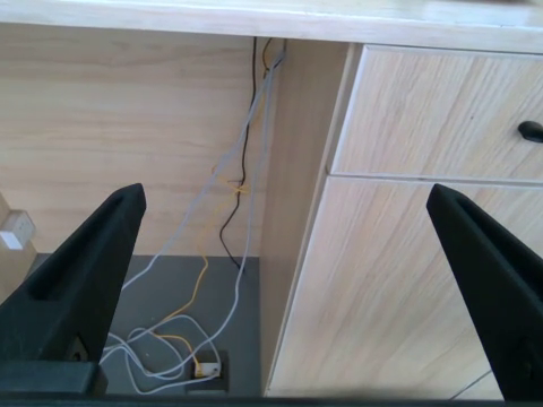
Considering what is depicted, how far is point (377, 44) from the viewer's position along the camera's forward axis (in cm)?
26.2

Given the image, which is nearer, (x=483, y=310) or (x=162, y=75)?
(x=483, y=310)

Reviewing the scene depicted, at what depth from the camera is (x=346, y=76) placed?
284mm

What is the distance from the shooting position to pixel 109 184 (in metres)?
1.043

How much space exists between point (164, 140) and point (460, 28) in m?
0.790

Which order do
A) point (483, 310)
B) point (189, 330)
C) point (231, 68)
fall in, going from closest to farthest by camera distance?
point (483, 310)
point (231, 68)
point (189, 330)

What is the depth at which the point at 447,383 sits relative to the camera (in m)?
0.769

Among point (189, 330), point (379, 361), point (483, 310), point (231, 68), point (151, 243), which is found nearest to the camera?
point (483, 310)

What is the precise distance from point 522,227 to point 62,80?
879mm

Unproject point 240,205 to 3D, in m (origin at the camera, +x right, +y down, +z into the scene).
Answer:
(-0.089, 0.009, 1.098)

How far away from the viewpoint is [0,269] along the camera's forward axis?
1.043m

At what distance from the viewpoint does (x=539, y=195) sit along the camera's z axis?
0.373 m

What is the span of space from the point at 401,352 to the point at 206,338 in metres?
0.608

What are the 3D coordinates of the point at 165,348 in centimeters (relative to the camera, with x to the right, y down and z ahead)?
(-29.7, 41.0, 106.4)

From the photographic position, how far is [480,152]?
1.090ft

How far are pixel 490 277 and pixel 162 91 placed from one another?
0.852 metres

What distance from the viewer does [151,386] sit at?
1.001 m

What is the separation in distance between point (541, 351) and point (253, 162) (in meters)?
0.922

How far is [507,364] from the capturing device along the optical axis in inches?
3.63

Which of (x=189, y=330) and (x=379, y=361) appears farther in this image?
(x=189, y=330)

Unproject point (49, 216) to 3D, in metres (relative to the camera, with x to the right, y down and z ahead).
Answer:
(-0.659, 0.040, 1.125)

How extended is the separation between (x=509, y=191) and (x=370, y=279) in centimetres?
18.4

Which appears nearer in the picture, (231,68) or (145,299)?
(231,68)
